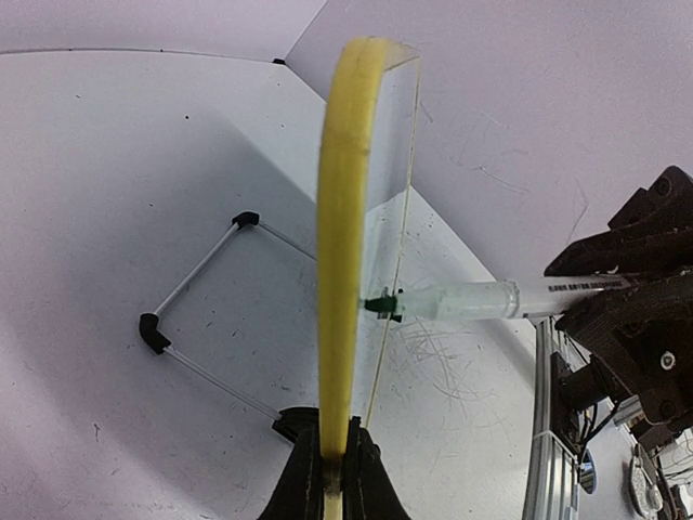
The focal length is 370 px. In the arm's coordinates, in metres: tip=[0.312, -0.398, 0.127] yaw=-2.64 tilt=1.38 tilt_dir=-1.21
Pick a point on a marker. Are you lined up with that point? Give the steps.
Marker: at (545, 297)
Where the gripper would land if it went straight down: (202, 497)
Error right in the image ~ 0.019 m
Error up in the image ~ 0.017 m
Image right, in the arm's axes = (cos(yaw), sin(yaw)) = (cos(-2.64), sin(-2.64)) = (-0.877, -0.481)
Image up, in the arm's axes = (-sin(yaw), cos(yaw)) = (0.481, -0.877)
Move = error right * image right + error up * image up = 0.019 * (-0.877, -0.481) + 0.017 * (0.481, -0.877) = (-0.008, -0.024) m
New position = tip + move = (0.312, -0.398) + (-0.008, -0.024) = (0.304, -0.422) m
Length of the move = sqrt((-0.008)**2 + (-0.024)**2) = 0.025 m
Lined up (within 0.02 m)? 0.025 >= 0.02, so no
